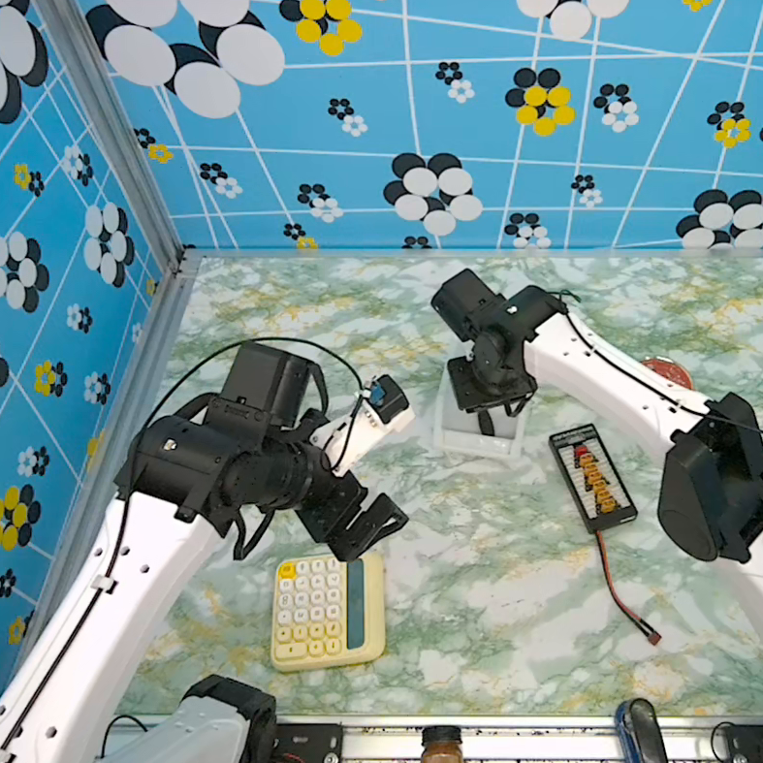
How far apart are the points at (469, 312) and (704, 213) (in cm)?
60.9
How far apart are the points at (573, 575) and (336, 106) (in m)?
0.731
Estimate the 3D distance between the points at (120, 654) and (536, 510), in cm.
58.9
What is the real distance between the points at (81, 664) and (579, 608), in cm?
58.7
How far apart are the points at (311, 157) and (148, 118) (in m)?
0.240
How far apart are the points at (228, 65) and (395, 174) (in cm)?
29.0
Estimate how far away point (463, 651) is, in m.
0.827
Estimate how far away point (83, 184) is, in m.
1.010
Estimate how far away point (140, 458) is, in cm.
48.6
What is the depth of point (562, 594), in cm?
86.4
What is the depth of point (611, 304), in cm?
115.9
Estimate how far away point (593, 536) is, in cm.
90.6
